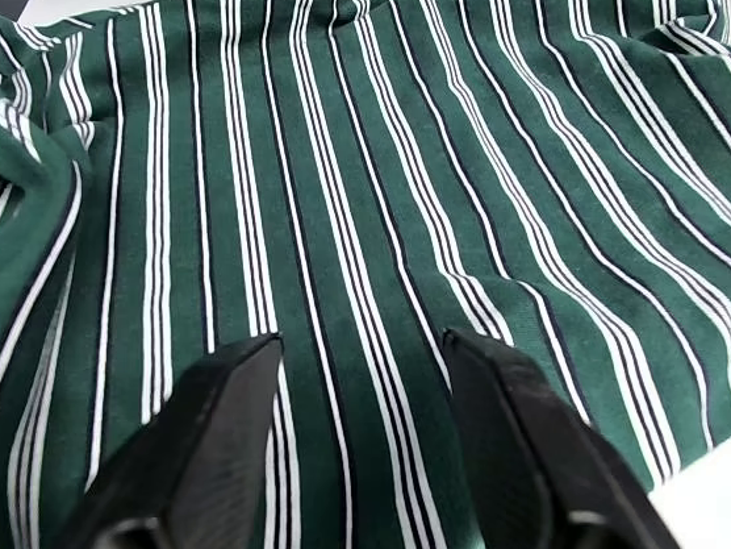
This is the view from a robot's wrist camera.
Distance of the spot at (x=118, y=166) from the lens, in inches? Leave out the unit.
7.3
What's the distance to the striped cloth at (x=393, y=186) from the camera position, in inches? Leave out the unit.
6.5
How far off is the spot at (x=606, y=90) from whoever took this picture, in inches? Leave out the unit.
7.2
I'd like the distance from the camera to the spot at (x=399, y=378). Give it in inches. Leave out the unit.
4.7
